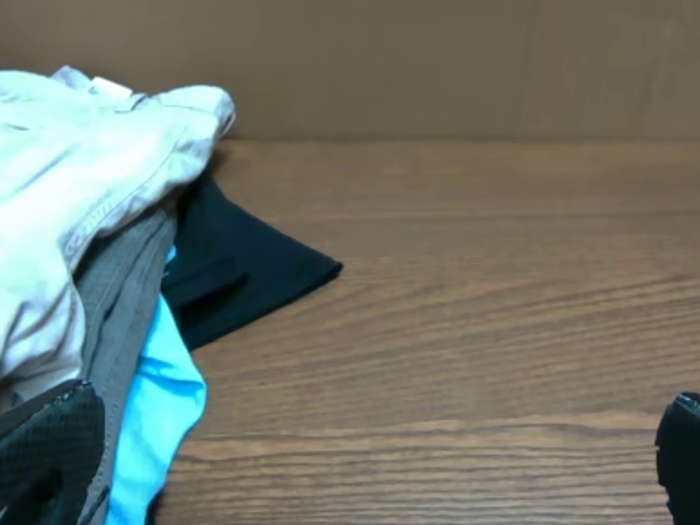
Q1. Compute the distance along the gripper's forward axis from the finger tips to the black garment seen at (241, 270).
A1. 26.8 cm

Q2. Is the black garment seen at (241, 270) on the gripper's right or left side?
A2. left

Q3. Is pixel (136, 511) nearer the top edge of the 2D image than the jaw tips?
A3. no

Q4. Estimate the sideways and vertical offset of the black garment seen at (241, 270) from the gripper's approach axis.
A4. 9.8 cm left; 14.3 cm down

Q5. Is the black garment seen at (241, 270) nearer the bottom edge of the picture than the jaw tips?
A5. no

